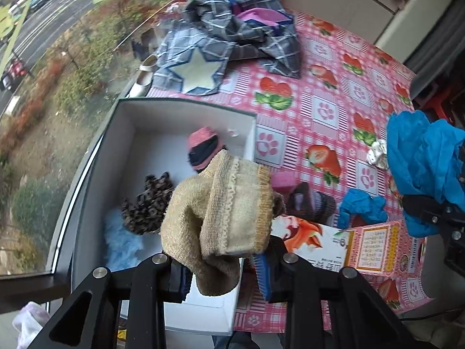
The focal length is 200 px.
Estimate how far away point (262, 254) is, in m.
0.082
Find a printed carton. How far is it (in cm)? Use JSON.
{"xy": [343, 244], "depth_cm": 24.8}
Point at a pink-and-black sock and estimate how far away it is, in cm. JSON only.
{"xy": [204, 149], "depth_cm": 28.6}
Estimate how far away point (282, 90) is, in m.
0.400
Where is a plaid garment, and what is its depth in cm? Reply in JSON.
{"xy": [229, 38], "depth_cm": 37.0}
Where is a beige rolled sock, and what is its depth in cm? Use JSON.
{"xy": [222, 214], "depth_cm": 7.6}
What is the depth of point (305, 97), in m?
0.401
